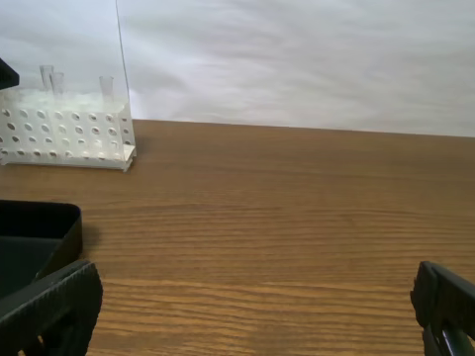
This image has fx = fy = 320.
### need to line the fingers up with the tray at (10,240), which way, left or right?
Left.

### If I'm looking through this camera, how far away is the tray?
About 32.9 centimeters.

